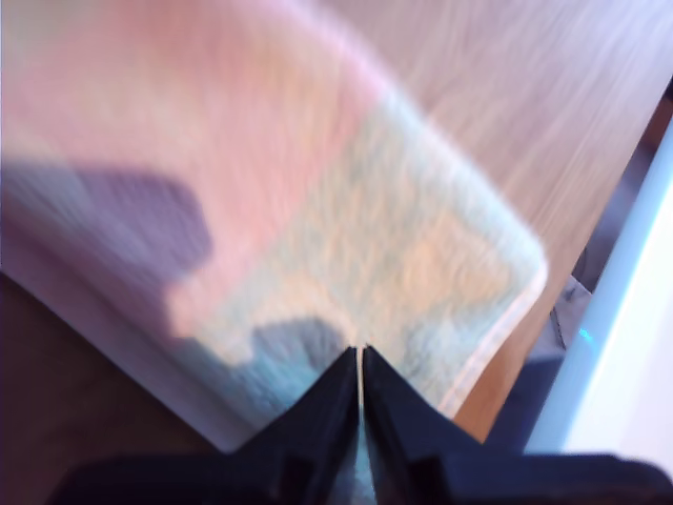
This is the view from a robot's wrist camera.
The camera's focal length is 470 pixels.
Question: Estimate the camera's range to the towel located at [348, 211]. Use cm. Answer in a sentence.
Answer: Along the camera's viewing axis, the towel located at [348, 211] is 16.8 centimetres out.

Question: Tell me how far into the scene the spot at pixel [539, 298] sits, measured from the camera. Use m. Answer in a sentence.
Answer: The spot at pixel [539, 298] lies at roughly 0.199 metres from the camera.

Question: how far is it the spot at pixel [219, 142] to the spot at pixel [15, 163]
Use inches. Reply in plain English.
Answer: Straight-line distance, the spot at pixel [219, 142] to the spot at pixel [15, 163]: 2.3 inches.

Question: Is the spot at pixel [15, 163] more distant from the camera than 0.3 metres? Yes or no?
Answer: no

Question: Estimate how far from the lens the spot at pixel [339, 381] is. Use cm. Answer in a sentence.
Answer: Looking through the camera, the spot at pixel [339, 381] is about 10.8 centimetres away.

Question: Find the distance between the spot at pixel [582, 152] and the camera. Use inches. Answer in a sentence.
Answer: The distance from the camera to the spot at pixel [582, 152] is 9.1 inches.

